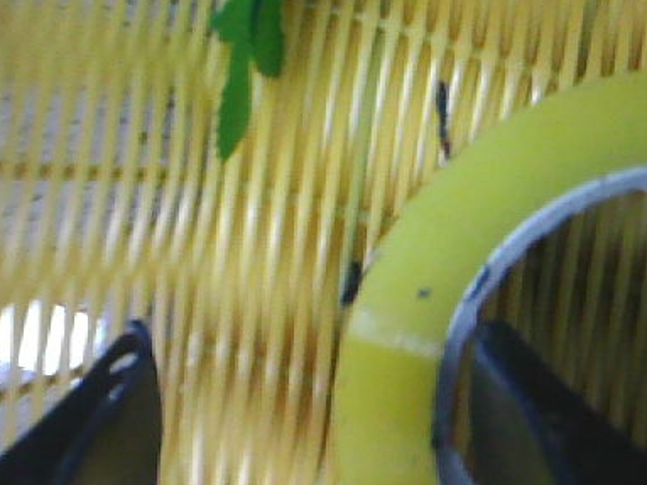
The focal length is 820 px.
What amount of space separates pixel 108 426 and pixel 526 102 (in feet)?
0.396

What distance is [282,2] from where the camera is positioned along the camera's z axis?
0.183 meters

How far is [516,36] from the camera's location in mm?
179

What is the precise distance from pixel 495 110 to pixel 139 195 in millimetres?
79

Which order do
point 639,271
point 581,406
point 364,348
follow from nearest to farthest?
point 581,406, point 364,348, point 639,271

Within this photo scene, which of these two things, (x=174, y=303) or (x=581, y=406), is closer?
(x=581, y=406)

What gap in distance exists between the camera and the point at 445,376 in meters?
0.130

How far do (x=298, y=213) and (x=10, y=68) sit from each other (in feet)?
0.226

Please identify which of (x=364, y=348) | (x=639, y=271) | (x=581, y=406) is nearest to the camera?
(x=581, y=406)

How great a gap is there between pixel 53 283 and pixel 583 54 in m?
0.119

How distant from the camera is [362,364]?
13.1 centimetres

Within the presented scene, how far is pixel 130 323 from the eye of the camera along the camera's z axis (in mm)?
175

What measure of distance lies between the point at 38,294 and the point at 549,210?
0.306 feet

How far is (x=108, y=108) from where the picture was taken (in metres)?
0.161

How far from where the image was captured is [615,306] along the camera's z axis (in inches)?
6.95

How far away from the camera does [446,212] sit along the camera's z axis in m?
0.130

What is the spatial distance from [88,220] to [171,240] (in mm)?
22

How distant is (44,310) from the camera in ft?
0.516

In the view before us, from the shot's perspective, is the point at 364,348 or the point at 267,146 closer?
the point at 364,348

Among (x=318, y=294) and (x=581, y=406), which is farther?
(x=318, y=294)

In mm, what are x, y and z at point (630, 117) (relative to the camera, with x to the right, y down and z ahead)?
(47, -19, 128)

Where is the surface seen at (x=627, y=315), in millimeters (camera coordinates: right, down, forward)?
(63, 15, 176)

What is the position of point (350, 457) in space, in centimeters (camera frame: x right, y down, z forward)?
(0.4, 3.3, 13.1)
